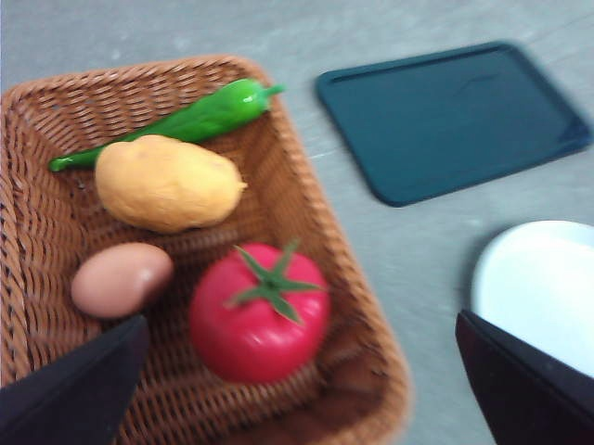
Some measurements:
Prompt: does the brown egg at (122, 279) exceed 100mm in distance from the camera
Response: yes

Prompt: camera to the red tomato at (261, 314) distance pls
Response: 221mm

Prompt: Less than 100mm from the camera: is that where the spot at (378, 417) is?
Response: no

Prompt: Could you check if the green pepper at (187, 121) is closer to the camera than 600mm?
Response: yes

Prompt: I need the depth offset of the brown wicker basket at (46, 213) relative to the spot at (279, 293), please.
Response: 49mm

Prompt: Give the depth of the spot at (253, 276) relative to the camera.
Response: 235mm

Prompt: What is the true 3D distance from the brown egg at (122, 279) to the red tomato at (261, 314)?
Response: 94mm

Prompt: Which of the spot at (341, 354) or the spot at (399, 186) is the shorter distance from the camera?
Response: the spot at (341, 354)

